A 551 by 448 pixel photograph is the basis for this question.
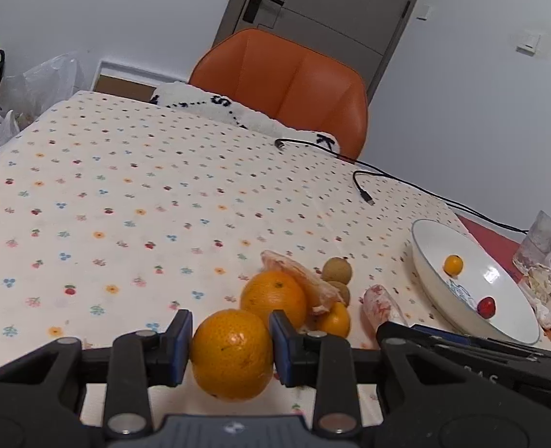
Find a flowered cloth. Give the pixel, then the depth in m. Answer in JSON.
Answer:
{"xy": [92, 200], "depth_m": 0.251}

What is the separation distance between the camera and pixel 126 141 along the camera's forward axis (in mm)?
357

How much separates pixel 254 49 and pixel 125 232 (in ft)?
2.600

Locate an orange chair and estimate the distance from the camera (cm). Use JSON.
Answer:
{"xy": [285, 79], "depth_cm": 91.5}

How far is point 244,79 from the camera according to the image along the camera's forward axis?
2.916 feet

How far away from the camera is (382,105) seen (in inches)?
68.06

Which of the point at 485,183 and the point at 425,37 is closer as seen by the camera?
the point at 485,183

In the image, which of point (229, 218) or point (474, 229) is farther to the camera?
point (474, 229)

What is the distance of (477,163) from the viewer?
114.9cm

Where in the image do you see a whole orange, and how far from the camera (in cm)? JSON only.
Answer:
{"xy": [232, 361], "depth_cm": 12.2}

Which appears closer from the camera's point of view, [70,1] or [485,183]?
[485,183]

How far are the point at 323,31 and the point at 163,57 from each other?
2.536 feet

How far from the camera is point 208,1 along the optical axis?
1381 mm

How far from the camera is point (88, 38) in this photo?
1.327m

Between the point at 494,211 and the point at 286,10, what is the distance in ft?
4.044

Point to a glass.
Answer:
(543, 234)

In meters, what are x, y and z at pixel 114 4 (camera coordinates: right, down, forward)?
(-0.683, -0.995, 1.271)

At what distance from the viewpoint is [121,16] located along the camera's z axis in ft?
4.314

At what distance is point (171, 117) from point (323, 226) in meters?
0.262

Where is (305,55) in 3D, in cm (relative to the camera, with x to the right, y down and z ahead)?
(9.3, -46.4, 92.2)

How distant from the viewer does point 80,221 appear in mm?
227
